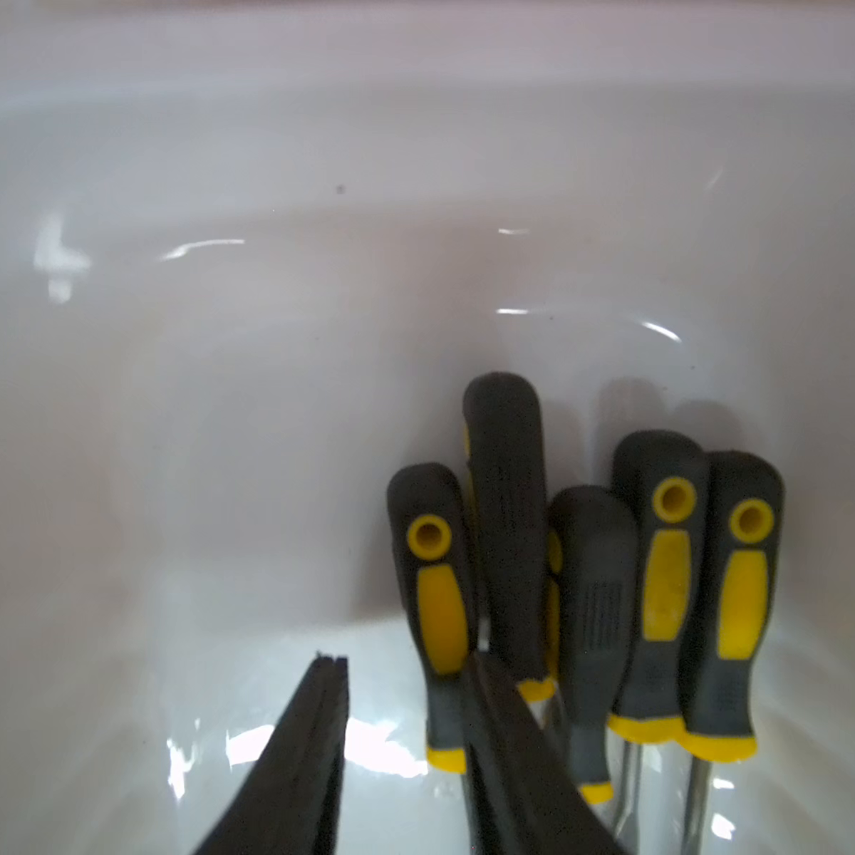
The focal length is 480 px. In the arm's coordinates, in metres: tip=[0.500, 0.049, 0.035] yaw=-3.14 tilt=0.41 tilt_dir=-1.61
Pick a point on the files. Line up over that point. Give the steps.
Files: pixel (667, 576)
Going straight down, the gripper lands at: (398, 648)
Gap right in the picture ≈ 0.053 m
Gap up in the picture ≈ 0.021 m
Picture right, in the arm's axes = (cos(yaw), sin(yaw)) = (cos(-3.14), sin(-3.14)) = (-1.000, -0.002)
Picture up, in the arm's axes = (-sin(yaw), cos(yaw)) = (0.002, -1.000)
Move = gap right × picture right + gap up × picture up = 0.053 × (-1.000, -0.002) + 0.021 × (0.002, -1.000) = (-0.053, -0.021) m
Target = tip + move = (0.500, 0.049) + (-0.053, -0.021) = (0.447, 0.028) m
Length of the move = √((-0.053)² + (-0.021)²) = 0.057 m
Lined up to begin with (within 0.02 m)? 0.057 ≥ 0.02, so no
